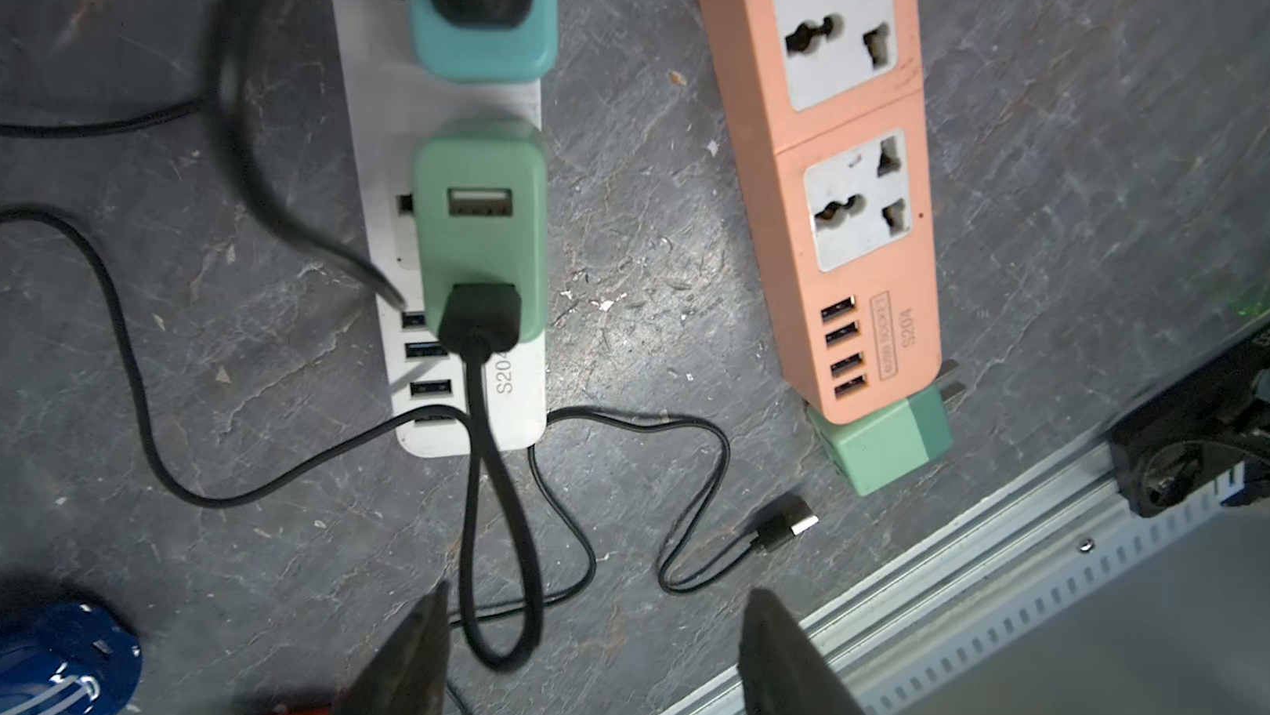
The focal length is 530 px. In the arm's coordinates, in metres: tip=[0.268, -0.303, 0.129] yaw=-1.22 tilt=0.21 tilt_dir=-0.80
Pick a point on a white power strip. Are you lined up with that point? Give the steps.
White power strip: pixel (526, 409)
Where the gripper would land: (543, 403)
Gap right in the picture ~ -0.006 m
Gap up in the picture ~ -0.002 m
Picture right, in the arm's axes = (cos(yaw), sin(yaw)) = (cos(-1.22), sin(-1.22)) = (0.344, -0.939)
Picture up, in the arm's axes = (-sin(yaw), cos(yaw)) = (0.939, 0.344)
Move = gap right * picture right + gap up * picture up = -0.006 * (0.344, -0.939) + (-0.002) * (0.939, 0.344) = (-0.004, 0.005) m
New position = tip + move = (0.268, -0.303) + (-0.004, 0.005) = (0.264, -0.298) m
Distance to move = sqrt((-0.004)**2 + 0.005**2) = 0.006 m
Lined up (within 0.02 m)? 0.006 < 0.02, so yes
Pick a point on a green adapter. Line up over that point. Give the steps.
Green adapter: pixel (481, 237)
Where the gripper would land: (543, 403)
Gap right in the picture ~ -0.014 m
Gap up in the picture ~ 0.060 m
Picture right, in the arm's axes = (cos(yaw), sin(yaw)) = (cos(-1.22), sin(-1.22)) = (0.344, -0.939)
Picture up, in the arm's axes = (-sin(yaw), cos(yaw)) = (0.939, 0.344)
Move = gap right * picture right + gap up * picture up = -0.014 * (0.344, -0.939) + 0.060 * (0.939, 0.344) = (0.052, 0.034) m
New position = tip + move = (0.268, -0.303) + (0.052, 0.034) = (0.320, -0.269) m
Distance to move = sqrt(0.052**2 + 0.034**2) = 0.062 m
Lined up already (within 0.02 m)? 0.062 >= 0.02, so no
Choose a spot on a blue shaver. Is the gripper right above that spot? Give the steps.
Blue shaver: pixel (8, 687)
Where the gripper would land: (543, 403)
Gap right in the picture ~ -0.188 m
Gap up in the picture ~ -0.089 m
Picture right, in the arm's axes = (cos(yaw), sin(yaw)) = (cos(-1.22), sin(-1.22)) = (0.344, -0.939)
Picture up, in the arm's axes = (-sin(yaw), cos(yaw)) = (0.939, 0.344)
Move = gap right * picture right + gap up * picture up = -0.188 * (0.344, -0.939) + (-0.089) * (0.939, 0.344) = (-0.148, 0.146) m
New position = tip + move = (0.268, -0.303) + (-0.148, 0.146) = (0.120, -0.157) m
Distance to move = sqrt((-0.148)**2 + 0.146**2) = 0.208 m
Lined up (within 0.02 m)? 0.208 >= 0.02, so no
